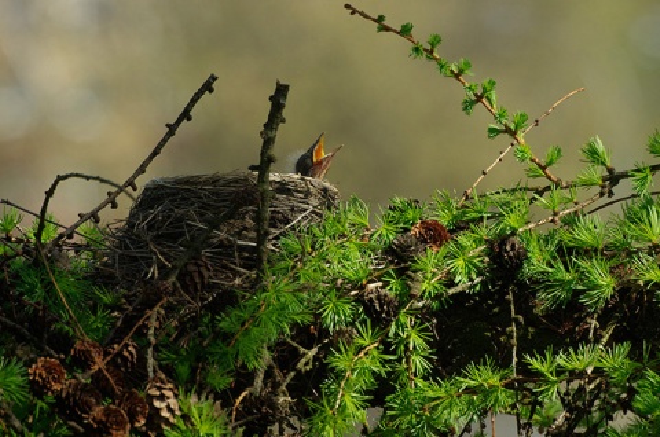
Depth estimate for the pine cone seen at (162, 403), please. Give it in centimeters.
Measured from the camera, the pine cone seen at (162, 403) is 82.9 cm away.

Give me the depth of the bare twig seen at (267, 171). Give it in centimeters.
The camera is separated from the bare twig seen at (267, 171) by 86.5 cm.

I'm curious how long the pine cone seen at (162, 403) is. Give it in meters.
The true length of the pine cone seen at (162, 403), not its pixel size, is 0.028 m.

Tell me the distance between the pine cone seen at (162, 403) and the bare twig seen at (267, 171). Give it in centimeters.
The 3D distance between the pine cone seen at (162, 403) and the bare twig seen at (267, 171) comes to 14.3 cm.

